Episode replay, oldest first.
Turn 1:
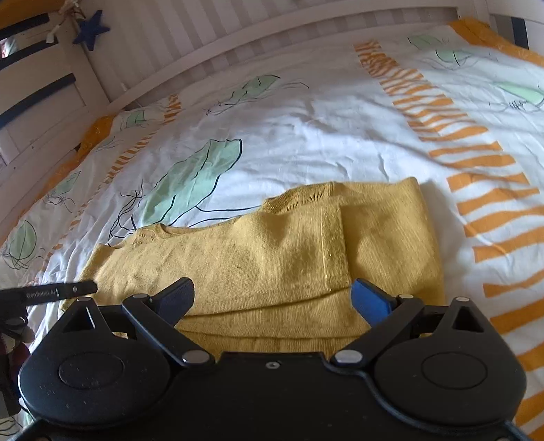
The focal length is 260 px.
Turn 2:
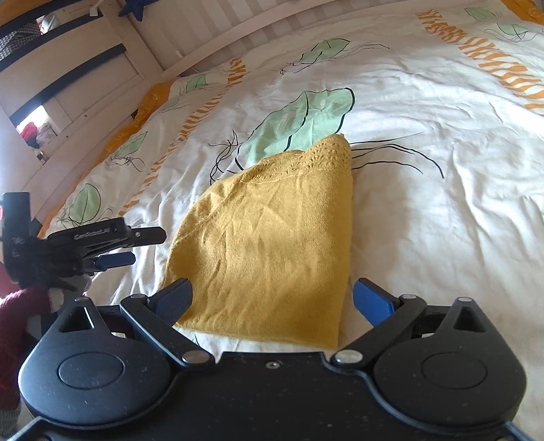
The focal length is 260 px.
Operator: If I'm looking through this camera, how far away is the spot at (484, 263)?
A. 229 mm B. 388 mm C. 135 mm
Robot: C
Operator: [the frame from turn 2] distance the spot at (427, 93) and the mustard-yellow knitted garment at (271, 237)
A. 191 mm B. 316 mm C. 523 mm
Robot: B
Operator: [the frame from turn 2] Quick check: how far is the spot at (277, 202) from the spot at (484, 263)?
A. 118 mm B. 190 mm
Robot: B
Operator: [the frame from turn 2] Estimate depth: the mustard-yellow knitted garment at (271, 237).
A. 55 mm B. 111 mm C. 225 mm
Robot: C
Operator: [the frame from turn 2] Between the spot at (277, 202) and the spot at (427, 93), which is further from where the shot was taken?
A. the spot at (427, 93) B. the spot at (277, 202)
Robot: A
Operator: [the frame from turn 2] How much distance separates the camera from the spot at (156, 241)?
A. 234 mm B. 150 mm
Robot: A
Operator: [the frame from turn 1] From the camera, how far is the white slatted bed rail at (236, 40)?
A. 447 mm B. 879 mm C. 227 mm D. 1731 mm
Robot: B
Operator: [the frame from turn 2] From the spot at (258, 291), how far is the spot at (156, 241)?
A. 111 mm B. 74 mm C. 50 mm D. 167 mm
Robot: A
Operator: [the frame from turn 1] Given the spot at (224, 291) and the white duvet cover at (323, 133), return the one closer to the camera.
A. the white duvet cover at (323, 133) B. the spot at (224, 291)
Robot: B
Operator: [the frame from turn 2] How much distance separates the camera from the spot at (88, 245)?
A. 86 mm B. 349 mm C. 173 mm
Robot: C
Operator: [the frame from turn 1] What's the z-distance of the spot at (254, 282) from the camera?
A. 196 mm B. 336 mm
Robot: A
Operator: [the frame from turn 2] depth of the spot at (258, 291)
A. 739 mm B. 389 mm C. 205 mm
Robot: C
